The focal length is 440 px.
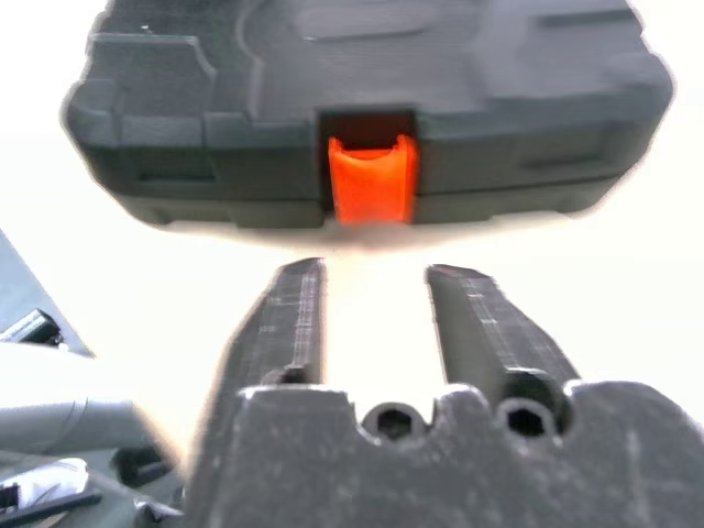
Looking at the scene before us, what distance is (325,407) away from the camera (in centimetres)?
5.9

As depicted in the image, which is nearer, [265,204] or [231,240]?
[265,204]

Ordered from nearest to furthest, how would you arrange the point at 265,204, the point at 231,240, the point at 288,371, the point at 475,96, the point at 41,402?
the point at 288,371 → the point at 475,96 → the point at 265,204 → the point at 231,240 → the point at 41,402

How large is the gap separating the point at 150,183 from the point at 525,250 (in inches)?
5.74

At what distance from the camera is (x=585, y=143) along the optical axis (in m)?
0.146

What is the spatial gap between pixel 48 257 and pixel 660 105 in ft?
0.811

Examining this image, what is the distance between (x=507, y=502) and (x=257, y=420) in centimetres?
3.2

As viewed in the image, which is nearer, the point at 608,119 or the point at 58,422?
the point at 608,119

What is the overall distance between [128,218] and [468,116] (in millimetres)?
152

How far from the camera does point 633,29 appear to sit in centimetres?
15.2

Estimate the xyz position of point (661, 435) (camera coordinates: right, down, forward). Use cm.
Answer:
(3.9, 2.2, 5.4)

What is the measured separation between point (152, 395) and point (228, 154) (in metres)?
0.093

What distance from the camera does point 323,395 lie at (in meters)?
0.060

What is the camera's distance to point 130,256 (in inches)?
7.43

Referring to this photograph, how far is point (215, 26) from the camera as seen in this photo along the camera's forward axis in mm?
158

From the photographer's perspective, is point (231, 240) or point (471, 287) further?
point (231, 240)

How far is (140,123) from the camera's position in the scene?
0.141 meters

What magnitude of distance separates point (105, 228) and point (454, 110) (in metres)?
0.159

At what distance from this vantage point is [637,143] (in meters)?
0.148

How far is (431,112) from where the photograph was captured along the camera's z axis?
0.452 ft

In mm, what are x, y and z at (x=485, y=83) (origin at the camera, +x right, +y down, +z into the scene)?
(45, -58, 142)

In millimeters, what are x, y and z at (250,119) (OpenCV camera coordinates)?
(-31, -45, 139)

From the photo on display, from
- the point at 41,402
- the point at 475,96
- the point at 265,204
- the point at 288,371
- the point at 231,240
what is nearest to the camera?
the point at 288,371
